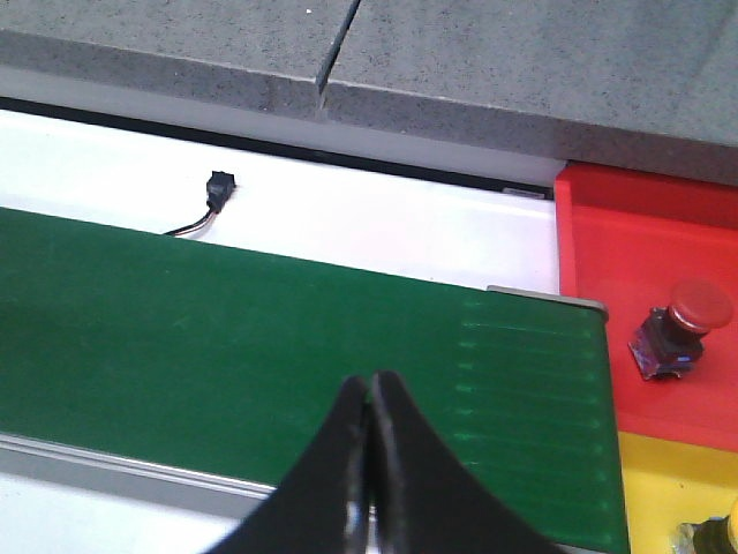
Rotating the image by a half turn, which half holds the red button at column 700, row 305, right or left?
left
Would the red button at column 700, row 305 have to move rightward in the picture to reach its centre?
no
